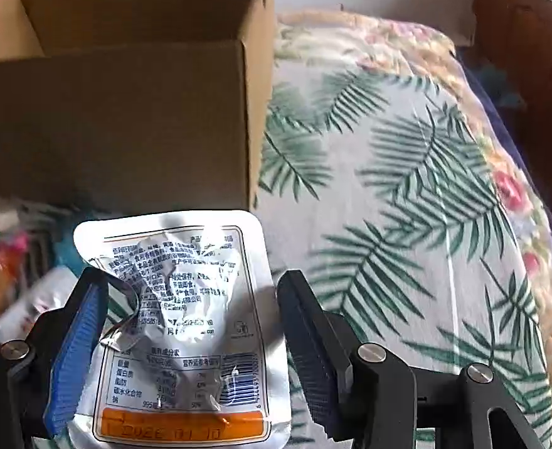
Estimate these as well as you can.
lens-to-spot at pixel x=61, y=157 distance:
8.2 in
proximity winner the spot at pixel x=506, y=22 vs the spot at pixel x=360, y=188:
the spot at pixel x=360, y=188
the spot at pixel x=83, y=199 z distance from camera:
9.4 in
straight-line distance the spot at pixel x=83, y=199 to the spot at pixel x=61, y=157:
1.6 in
